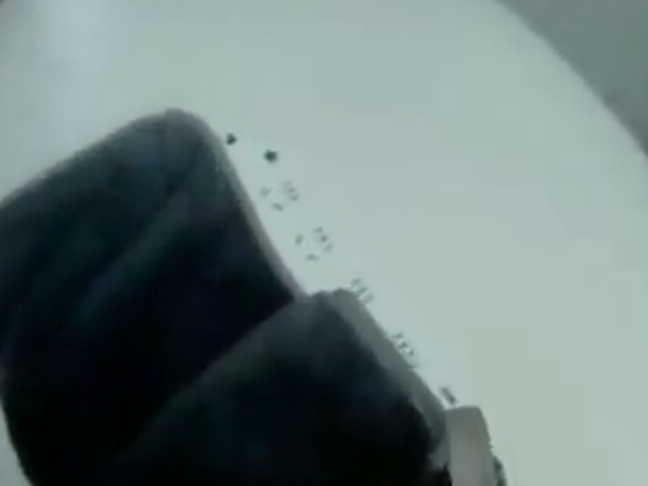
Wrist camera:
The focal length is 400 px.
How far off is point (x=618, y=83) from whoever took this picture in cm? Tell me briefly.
Point (x=618, y=83) is at a depth of 167.0 cm.

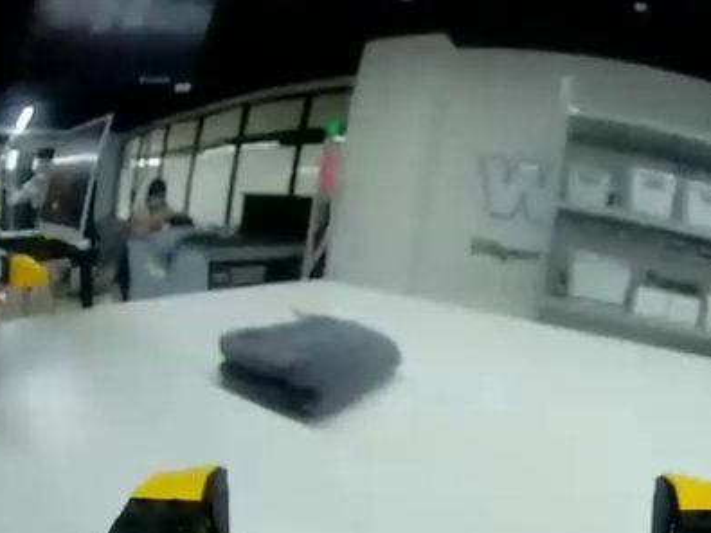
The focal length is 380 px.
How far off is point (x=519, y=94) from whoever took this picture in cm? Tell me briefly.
Point (x=519, y=94) is at a depth of 251.8 cm.

